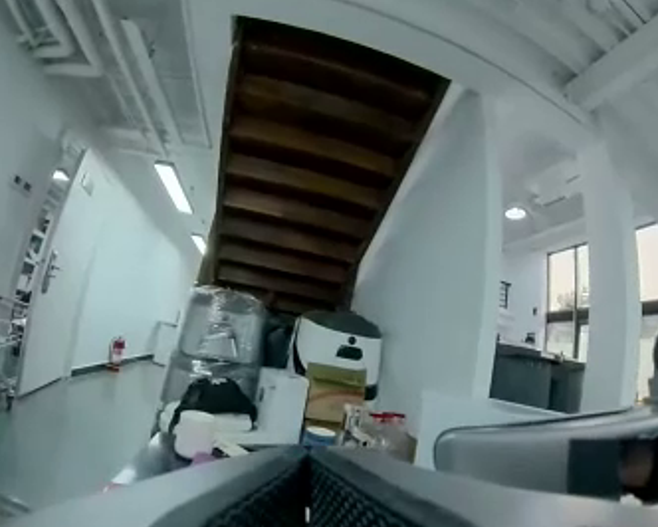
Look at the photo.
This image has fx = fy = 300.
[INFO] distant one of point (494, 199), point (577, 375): Point (577, 375)
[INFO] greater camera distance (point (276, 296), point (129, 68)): Point (276, 296)
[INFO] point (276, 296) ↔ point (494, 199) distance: 1.99 m
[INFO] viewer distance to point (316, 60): 1.57 m
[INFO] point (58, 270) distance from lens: 1.86 m
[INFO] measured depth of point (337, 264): 2.77 m
